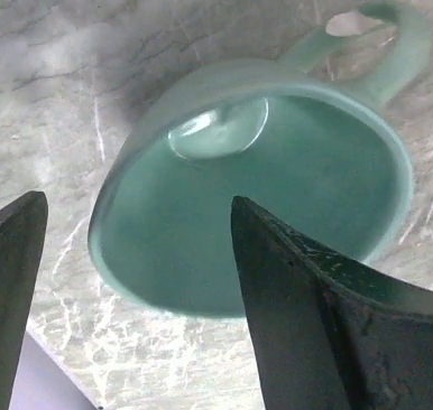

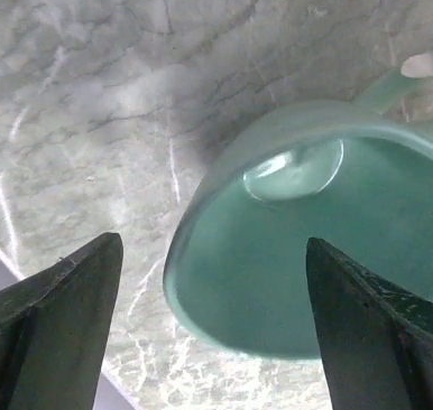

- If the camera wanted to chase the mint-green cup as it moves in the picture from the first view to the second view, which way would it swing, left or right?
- right
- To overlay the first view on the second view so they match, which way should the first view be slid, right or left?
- right
